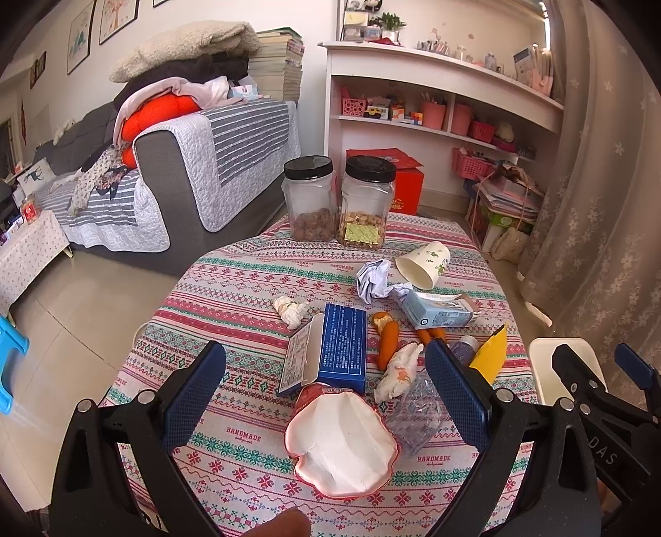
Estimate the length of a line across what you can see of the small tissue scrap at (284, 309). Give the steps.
Real size ≈ 5.0 cm
Edge pixels: (272, 303), (302, 319)
Apparent size = √((302 − 272)² + (319 − 303)²) = 34 px
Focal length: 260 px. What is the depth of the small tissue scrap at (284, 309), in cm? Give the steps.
Distance from the camera = focal length × real size ÷ apparent size = 260 × 5.0 ÷ 34 = 38.2 cm
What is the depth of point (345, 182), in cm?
43.5
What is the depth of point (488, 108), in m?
0.813
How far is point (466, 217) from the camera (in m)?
1.200
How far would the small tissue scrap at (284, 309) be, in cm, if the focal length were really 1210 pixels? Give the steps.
Distance from the camera = focal length × real size ÷ apparent size = 1210 × 5.0 ÷ 34 = 177.9 cm
